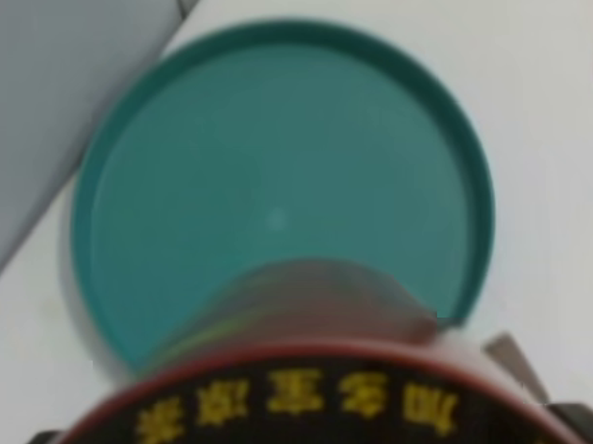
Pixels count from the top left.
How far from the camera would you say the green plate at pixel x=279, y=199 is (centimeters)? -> 44.2
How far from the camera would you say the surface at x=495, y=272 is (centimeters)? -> 42.7
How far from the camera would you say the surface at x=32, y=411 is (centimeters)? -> 40.3
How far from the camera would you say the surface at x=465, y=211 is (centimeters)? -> 43.3
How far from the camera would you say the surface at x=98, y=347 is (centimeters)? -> 41.4
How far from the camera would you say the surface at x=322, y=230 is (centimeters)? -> 43.4
